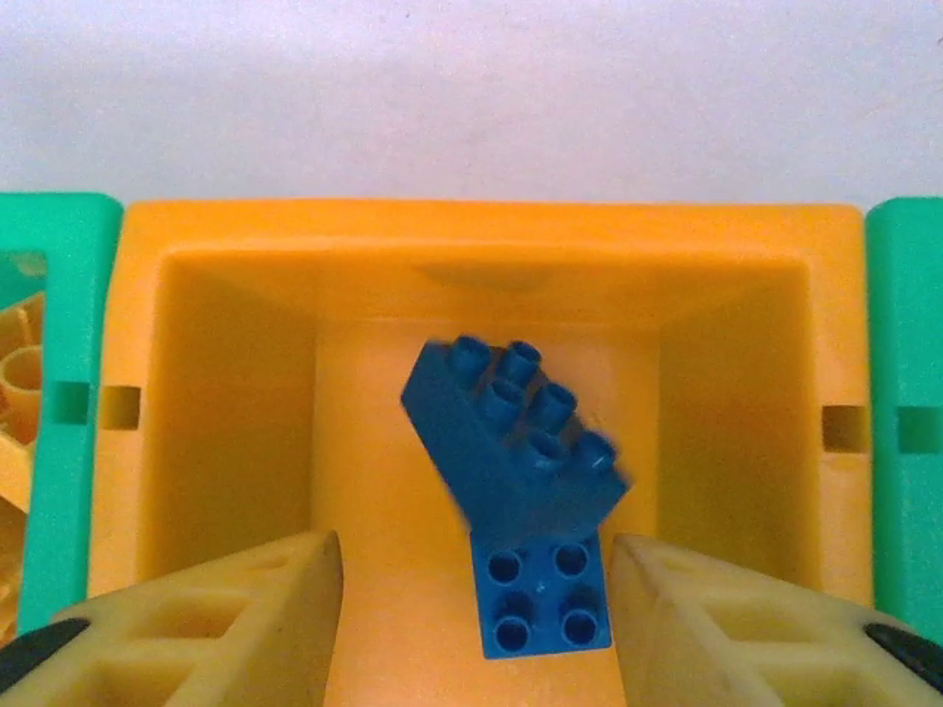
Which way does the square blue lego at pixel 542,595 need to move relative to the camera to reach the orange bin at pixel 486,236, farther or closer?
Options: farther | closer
closer

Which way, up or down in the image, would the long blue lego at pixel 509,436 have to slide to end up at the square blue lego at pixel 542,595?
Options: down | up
down

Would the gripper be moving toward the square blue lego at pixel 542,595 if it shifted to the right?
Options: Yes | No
Yes

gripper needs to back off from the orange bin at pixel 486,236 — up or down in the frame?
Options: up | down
down

